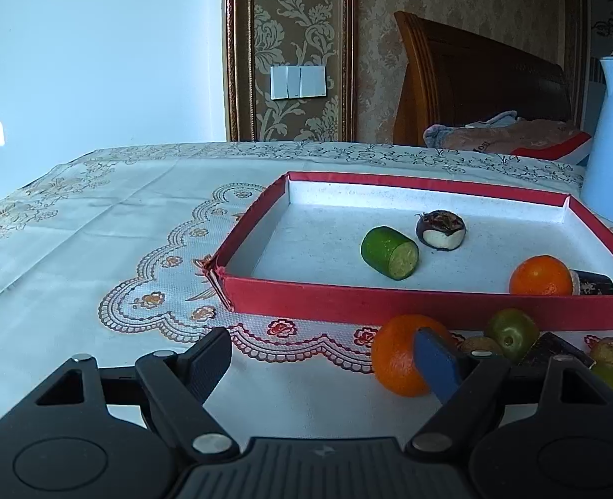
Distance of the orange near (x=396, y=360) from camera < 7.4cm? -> no
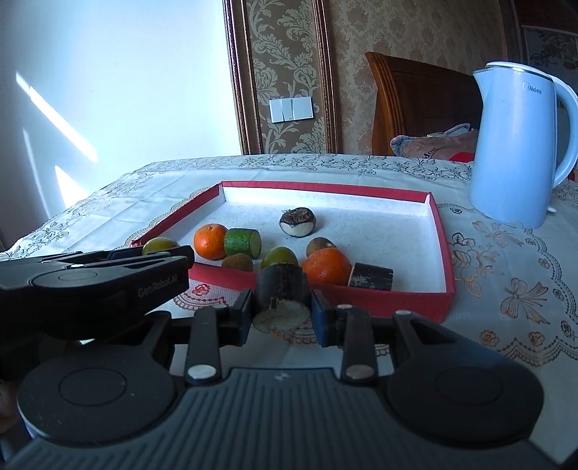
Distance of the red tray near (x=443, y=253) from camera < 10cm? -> no
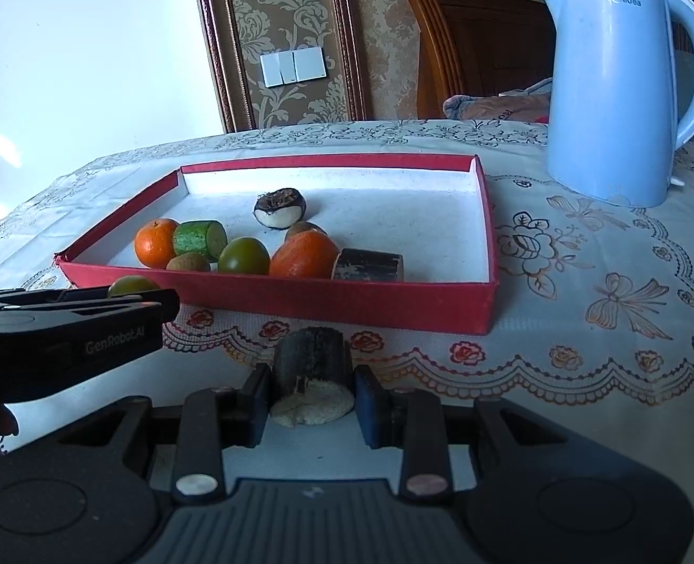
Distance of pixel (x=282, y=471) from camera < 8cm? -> no
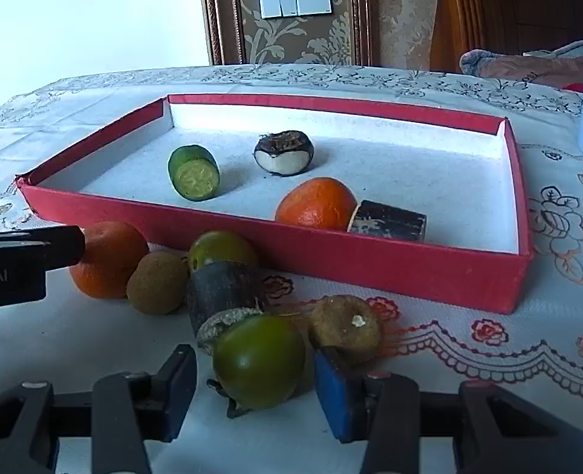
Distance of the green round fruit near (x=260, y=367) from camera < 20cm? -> yes
